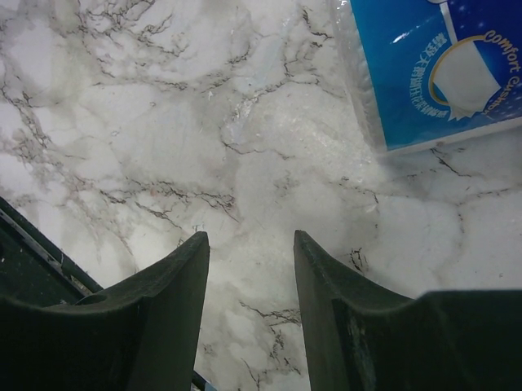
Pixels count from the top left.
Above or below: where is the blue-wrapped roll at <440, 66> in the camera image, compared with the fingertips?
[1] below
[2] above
2
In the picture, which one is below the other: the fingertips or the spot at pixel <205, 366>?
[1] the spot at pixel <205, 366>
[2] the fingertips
1
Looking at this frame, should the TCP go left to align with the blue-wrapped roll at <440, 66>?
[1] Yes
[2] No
2
